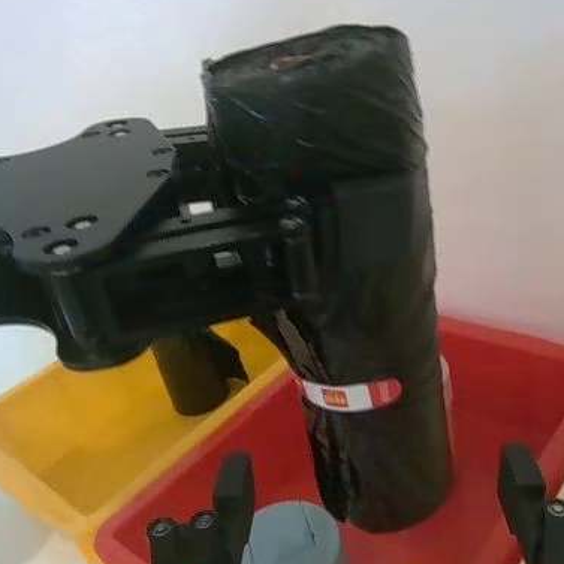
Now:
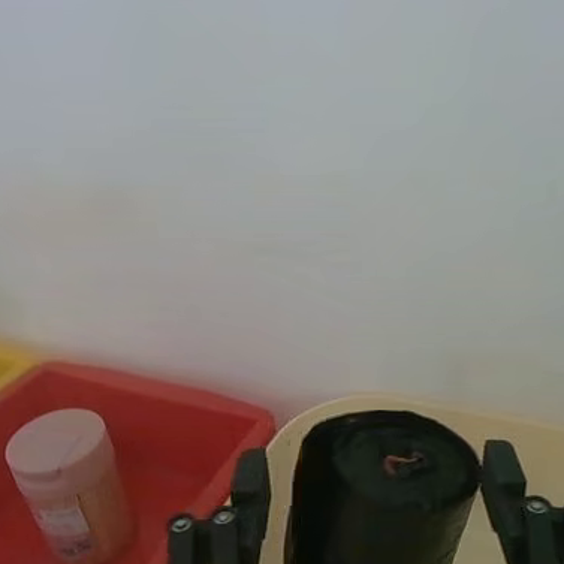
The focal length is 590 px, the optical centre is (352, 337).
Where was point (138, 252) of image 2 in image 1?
[467, 201]
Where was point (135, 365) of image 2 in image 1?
[446, 314]
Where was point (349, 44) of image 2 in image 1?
out of view
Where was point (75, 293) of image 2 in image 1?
hidden
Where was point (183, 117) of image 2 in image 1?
[540, 58]
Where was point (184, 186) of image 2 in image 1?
[529, 130]
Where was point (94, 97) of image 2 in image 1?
[446, 49]
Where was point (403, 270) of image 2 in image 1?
out of view
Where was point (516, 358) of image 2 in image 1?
out of view
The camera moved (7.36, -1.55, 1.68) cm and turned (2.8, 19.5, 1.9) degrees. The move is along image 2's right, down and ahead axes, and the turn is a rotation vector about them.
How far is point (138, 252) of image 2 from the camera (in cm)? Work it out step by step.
Same point in image 1: (467, 201)
Lens distortion: small
Corrected for the turn = (467, 201) rotated by (-2.8, -19.5, -1.9) degrees = (260, 232)
Disparity in x = 260 - 138 = 122 px
Pixels from centre = 260 - 352 = -92 px
Depth = (focal length · move right - pixels from centre · move ahead) / disparity = (590 · 7.36 - (-92) · 1.68) / 122 = (4342.4 - (-154.56)) / 122 = 4496.96 / 122 = 36.9 cm
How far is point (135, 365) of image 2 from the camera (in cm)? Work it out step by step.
Same point in image 1: (446, 314)
Lens distortion: small
Corrected for the turn = (446, 314) rotated by (-2.8, -19.5, -1.9) degrees = (243, 343)
Disparity in x = 243 - 135 = 108 px
Pixels from centre = 243 - 352 = -109 px
Depth = (focal length · move right - pixels from centre · move ahead) / disparity = (590 · 7.36 - (-109) · 1.68) / 108 = (4342.4 - (-183.12)) / 108 = 4525.52 / 108 = 41.9 cm
